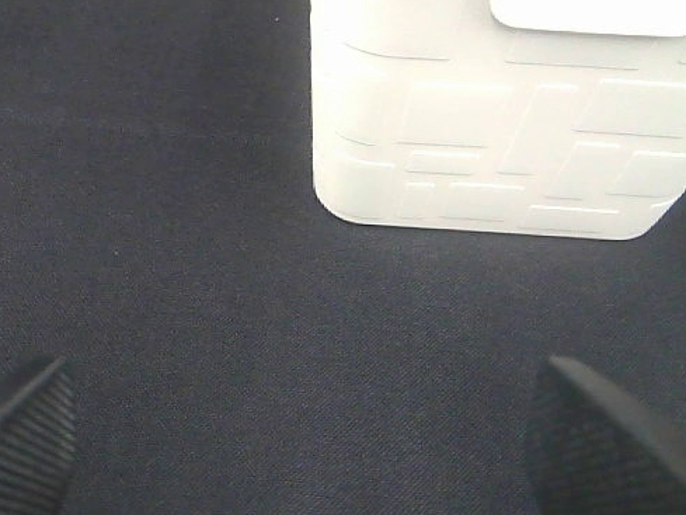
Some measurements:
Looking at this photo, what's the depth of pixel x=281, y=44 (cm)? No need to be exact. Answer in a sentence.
The z-distance from the camera to pixel x=281, y=44 is 52 cm.
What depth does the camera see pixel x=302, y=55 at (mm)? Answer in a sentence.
In camera coordinates, pixel x=302, y=55 has a depth of 517 mm.
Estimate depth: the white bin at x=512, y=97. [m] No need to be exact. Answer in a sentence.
The depth of the white bin at x=512, y=97 is 0.33 m.
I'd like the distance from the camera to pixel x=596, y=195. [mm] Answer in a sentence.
The estimated depth of pixel x=596, y=195 from the camera is 393 mm.
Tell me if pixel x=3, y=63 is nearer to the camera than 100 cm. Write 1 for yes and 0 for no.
1
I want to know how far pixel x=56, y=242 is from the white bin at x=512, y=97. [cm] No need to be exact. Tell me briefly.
Straight-line distance, pixel x=56, y=242 to the white bin at x=512, y=97: 27 cm.
